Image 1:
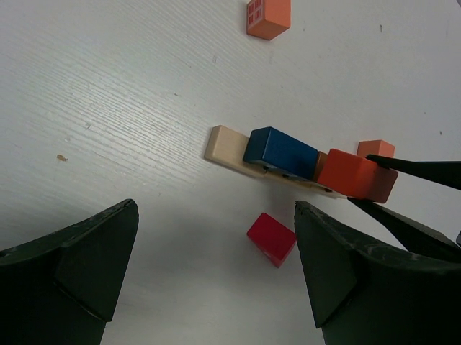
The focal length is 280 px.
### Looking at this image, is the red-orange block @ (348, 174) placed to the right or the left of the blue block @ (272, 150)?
right

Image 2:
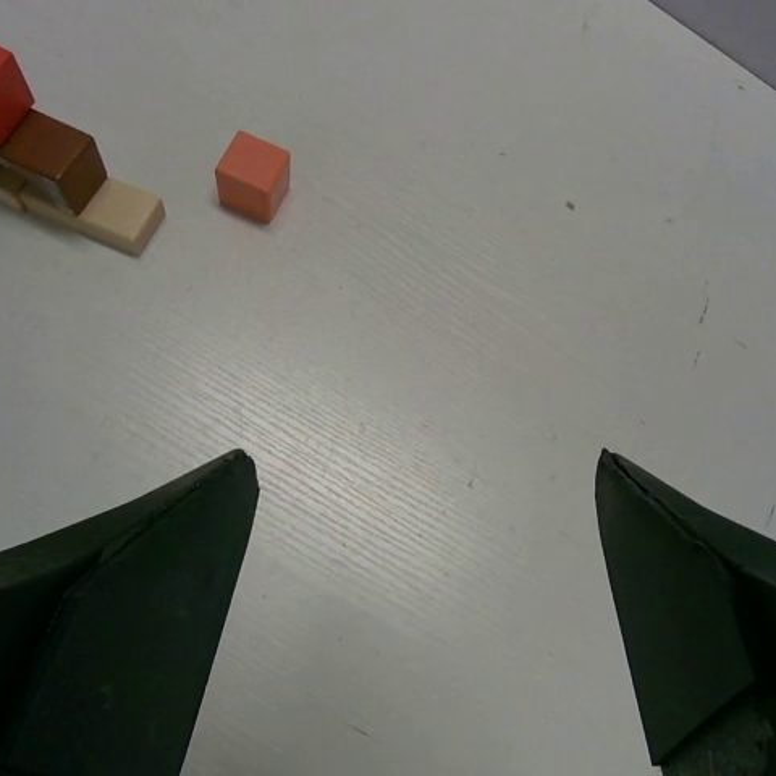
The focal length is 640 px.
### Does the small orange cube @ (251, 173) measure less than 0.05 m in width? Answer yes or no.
yes

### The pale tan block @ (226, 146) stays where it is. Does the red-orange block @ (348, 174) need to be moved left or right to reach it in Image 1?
left

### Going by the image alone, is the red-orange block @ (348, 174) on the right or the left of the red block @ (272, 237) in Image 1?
right

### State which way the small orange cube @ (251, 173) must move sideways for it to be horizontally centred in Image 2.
right

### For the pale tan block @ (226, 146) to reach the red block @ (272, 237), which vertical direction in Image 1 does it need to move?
down

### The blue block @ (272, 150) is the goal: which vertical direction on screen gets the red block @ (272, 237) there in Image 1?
up

